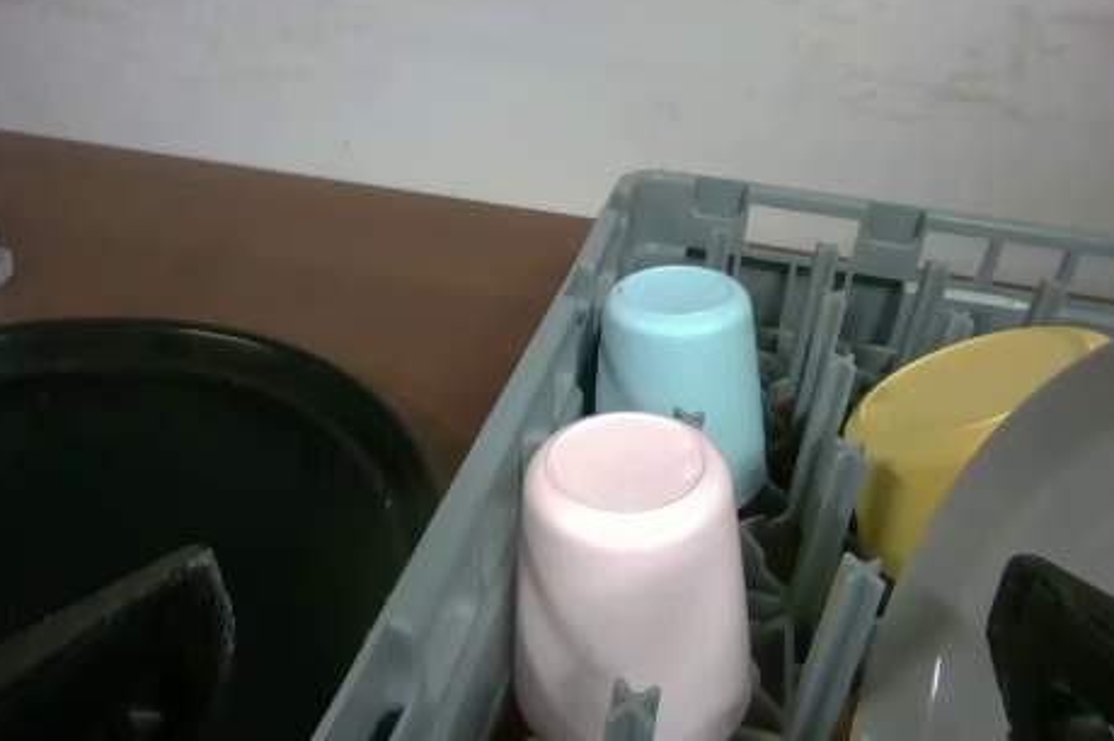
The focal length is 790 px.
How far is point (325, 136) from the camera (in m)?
0.654
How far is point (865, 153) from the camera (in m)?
0.574
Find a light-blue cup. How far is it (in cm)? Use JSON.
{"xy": [679, 330], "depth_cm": 28.6}
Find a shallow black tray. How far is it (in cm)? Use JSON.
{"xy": [76, 446], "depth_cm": 35.4}
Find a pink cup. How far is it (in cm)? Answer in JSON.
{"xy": [630, 526], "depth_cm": 19.6}
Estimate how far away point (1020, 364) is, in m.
0.279
